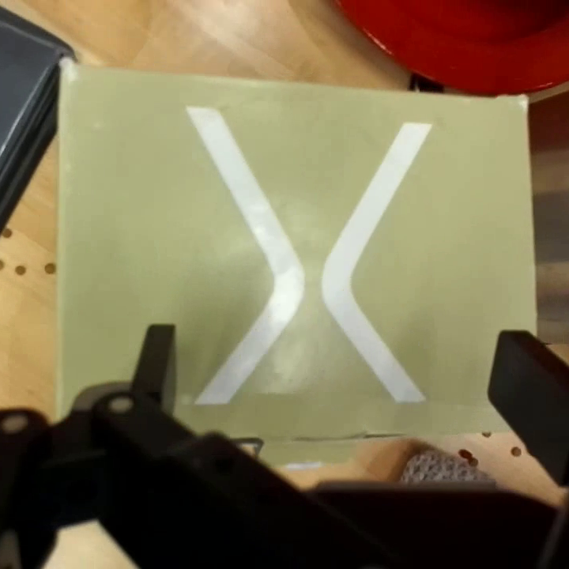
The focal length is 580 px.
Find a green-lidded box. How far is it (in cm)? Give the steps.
Pixel: (298, 214)
Edge pixels: (58, 252), (534, 290)
Apparent span = sqrt((534 - 58)^2 + (290 - 252)^2) = 478 px
Real span: about 15.9 cm
Depth = focal length * real span / apparent span = 580 * 15.9 / 478 = 19.3 cm
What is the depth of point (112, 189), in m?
0.175
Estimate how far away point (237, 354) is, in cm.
17.8
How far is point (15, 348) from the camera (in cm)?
32.0
